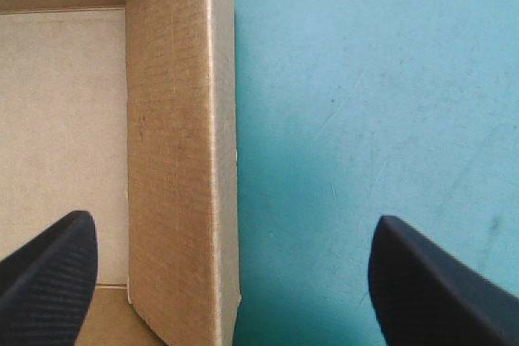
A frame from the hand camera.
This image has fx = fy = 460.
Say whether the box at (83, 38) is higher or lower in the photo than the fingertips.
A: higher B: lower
A
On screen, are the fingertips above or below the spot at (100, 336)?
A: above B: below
A
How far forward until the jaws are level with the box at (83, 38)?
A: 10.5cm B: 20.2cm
B
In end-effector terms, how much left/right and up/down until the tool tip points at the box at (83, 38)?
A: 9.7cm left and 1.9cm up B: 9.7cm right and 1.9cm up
A
